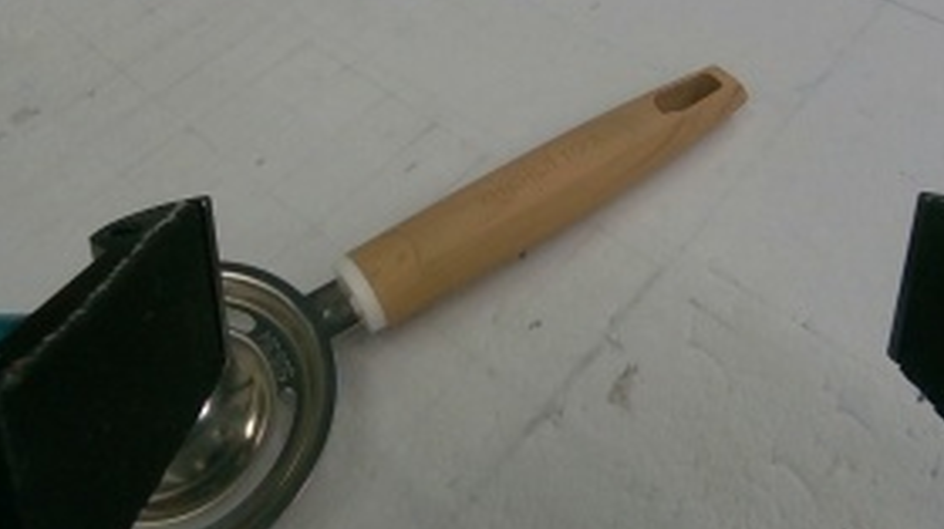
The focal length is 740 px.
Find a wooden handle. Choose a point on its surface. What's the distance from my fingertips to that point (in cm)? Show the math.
Where the fingertips would meet: at (535, 237), depth ≈ 11.2 cm
Wooden handle: at (480, 227), depth ≈ 17.3 cm
Ahead = object depth - fingertip depth = 17.3 - 11.2 = 6.1 cm
Right of the fingertips ≈ -0.8 cm
Down from the fingertips ≈ 0.1 cm
Total distance = sqrt(ahead^2 + right^2 + down^2) = sqrt(6.1^2 + (-0.8)^2 + 0.1^2) = 6.2 cm
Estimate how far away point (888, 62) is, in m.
0.219
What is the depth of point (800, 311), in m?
0.170
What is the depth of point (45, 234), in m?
0.199
